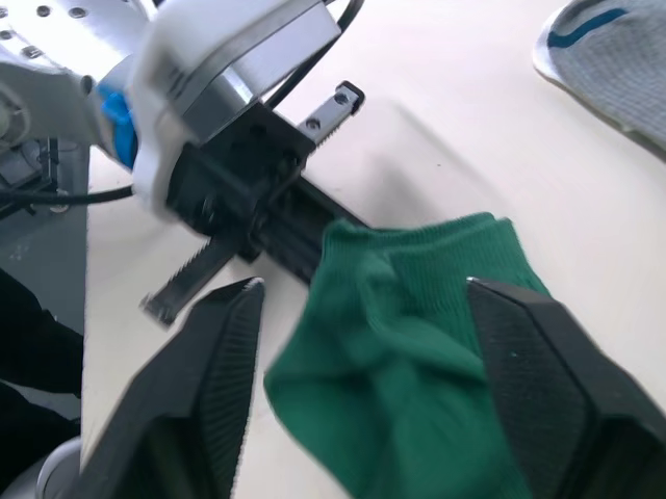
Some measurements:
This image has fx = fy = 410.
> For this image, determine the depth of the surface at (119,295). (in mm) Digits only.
213
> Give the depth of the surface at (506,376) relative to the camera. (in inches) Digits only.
3.2
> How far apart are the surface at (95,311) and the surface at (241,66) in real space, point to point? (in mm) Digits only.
175
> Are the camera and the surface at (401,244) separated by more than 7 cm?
Yes.
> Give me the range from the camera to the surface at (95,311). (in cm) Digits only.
21.2
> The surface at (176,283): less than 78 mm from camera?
No.
